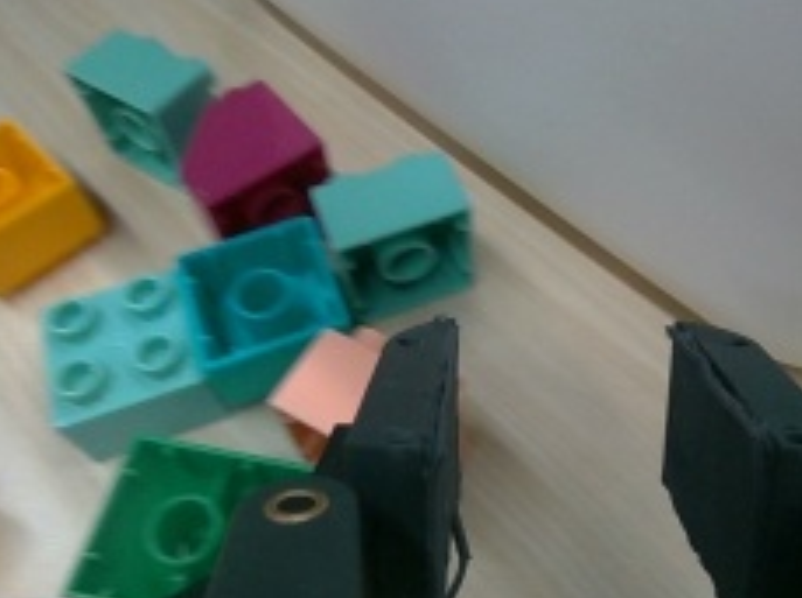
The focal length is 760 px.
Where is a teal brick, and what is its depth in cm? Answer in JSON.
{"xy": [390, 211], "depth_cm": 16.6}
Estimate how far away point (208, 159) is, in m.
0.17
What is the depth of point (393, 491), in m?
0.07
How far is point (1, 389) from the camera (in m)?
0.18
